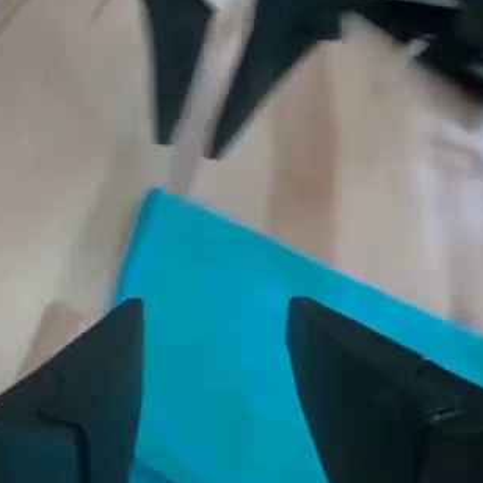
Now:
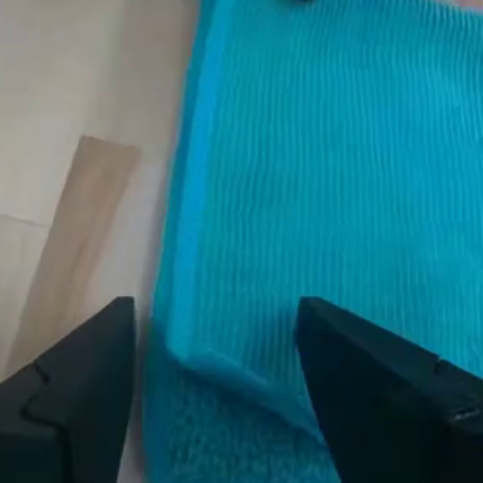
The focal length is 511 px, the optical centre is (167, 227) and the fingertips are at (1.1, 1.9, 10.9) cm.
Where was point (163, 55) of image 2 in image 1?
[104, 255]
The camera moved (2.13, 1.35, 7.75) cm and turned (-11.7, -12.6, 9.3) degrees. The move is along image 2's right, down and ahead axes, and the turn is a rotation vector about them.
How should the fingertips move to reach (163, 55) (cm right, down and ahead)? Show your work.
In image 1: (104, 255)
Lens distortion: small
Without the rotation = (104, 255) rotated by (11.7, 12.6, -9.3) degrees = (214, 151)
Parallax in y = 151 - 55 = 96 px
Pixels from centre = 151 - 227 = -76 px
Depth = (focal length * move down - pixels from centre * move ahead) / parallax = (511 * 1.35 - (-76) * 7.75) / 96 = (689.85 - (-589)) / 96 = 1278.85 / 96 = 13.3 cm
Right of the camera = (x - centre x) * depth / focal length = (163 - 167) * 13.3 / 511 = -0.1 cm
Down from the camera = (y - centre y) * depth / focal length = (55 - 227) * 13.3 / 511 = -4.5 cm
Offset = (right, down, depth) - fingertips = (-0.1, -4.5, 13.3) - (1.1, 1.9, 10.9) = (-1.2, -6.4, 2.4) cm
Is that point where the fingertips would close? no
